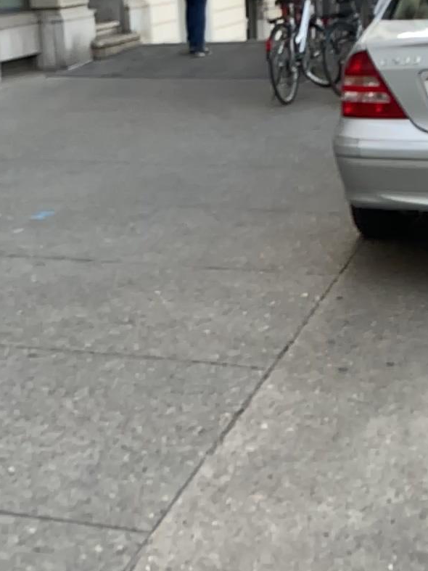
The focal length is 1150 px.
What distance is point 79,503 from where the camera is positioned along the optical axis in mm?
3026

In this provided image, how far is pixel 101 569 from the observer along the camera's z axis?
272cm

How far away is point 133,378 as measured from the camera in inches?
152

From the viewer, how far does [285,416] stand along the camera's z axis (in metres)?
3.54
